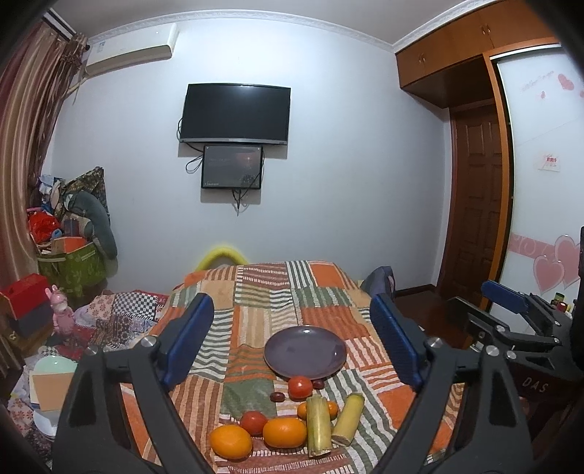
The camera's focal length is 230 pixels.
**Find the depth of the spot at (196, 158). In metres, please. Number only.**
1.332

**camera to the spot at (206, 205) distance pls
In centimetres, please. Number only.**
141.5

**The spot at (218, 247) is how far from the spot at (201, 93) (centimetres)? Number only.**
107.3

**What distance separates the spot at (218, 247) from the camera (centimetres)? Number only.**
148.5

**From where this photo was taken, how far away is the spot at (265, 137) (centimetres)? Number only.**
135.1

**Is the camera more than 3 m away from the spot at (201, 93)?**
No

